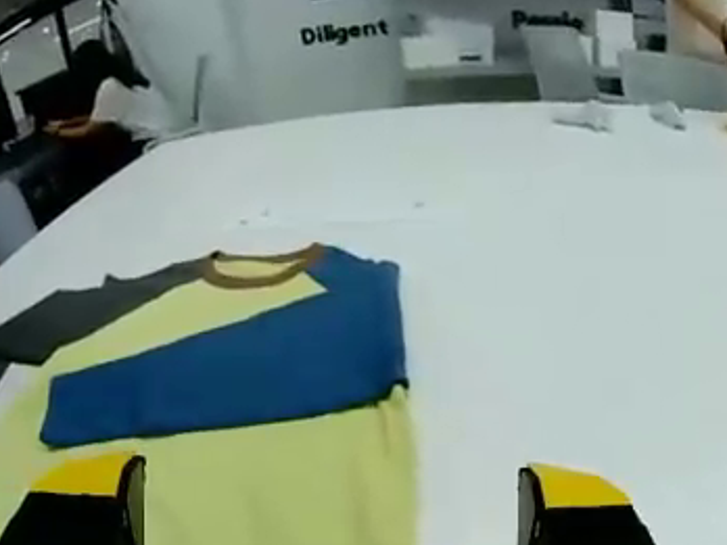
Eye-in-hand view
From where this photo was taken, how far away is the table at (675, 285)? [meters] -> roughly 0.350 m
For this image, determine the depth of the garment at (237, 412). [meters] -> roughly 0.292 m
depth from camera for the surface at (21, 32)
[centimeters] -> roughly 260.8 cm
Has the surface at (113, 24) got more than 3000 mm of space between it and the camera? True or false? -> false
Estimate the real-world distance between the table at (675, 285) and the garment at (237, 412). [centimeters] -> roughly 40.4 cm
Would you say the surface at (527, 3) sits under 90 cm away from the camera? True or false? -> false
